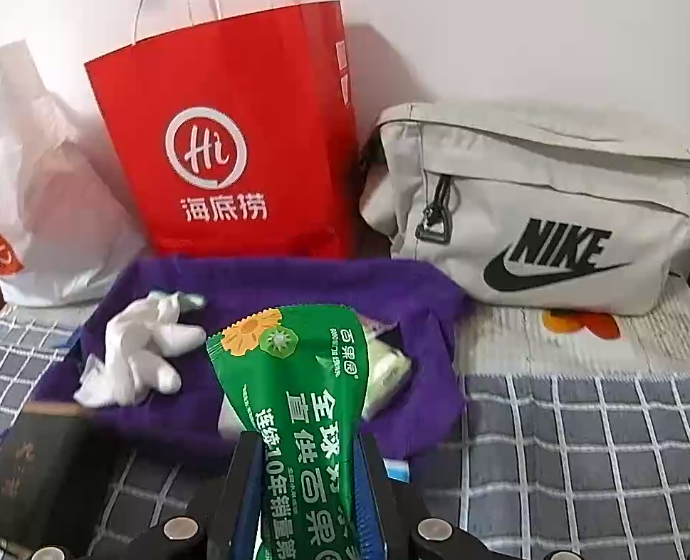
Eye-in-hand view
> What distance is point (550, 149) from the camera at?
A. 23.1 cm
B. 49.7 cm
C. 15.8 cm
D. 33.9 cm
D.
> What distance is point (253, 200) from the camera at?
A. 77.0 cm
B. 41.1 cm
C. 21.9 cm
B.
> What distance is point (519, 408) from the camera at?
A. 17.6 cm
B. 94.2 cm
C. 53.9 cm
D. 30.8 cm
D.
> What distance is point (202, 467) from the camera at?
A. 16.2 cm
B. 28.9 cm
B.
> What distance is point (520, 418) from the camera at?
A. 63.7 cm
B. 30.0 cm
B.
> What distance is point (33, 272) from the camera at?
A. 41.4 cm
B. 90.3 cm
A.
